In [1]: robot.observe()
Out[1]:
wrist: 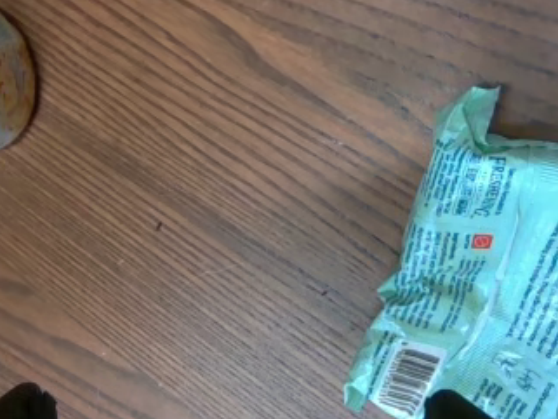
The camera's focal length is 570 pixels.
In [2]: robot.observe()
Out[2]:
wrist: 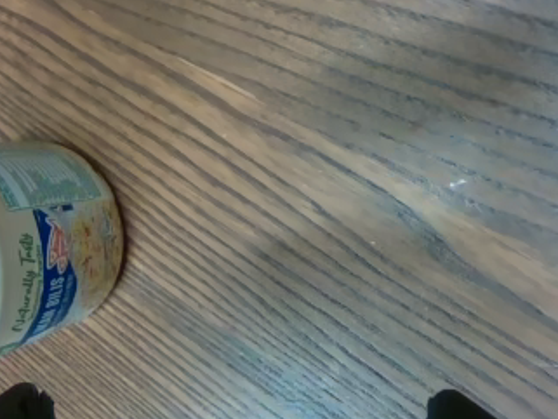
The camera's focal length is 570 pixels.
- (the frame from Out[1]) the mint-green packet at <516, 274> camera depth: 0.16 meters
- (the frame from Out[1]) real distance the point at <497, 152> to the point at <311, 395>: 0.13 meters
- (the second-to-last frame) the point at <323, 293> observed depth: 0.22 meters
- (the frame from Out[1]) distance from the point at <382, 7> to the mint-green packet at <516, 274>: 0.09 meters
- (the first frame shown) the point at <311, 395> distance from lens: 0.23 meters
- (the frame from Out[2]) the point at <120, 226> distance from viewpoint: 0.19 meters
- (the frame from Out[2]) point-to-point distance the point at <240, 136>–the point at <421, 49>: 0.06 meters
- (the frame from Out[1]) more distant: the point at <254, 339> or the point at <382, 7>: The point at <254, 339>
